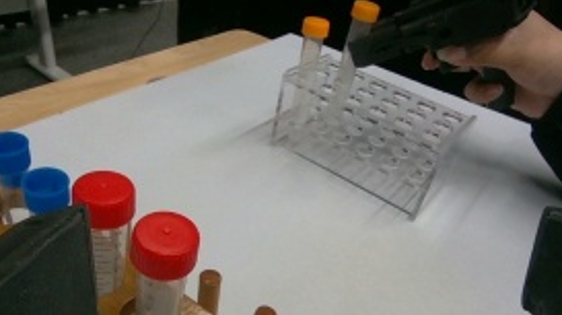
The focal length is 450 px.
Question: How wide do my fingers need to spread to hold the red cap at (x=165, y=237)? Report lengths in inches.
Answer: 0.8 inches

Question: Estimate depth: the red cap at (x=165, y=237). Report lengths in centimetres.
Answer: 13.8 centimetres

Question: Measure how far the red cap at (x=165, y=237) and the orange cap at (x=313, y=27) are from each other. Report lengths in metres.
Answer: 0.281 metres

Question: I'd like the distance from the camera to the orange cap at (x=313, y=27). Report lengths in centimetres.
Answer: 36.2 centimetres

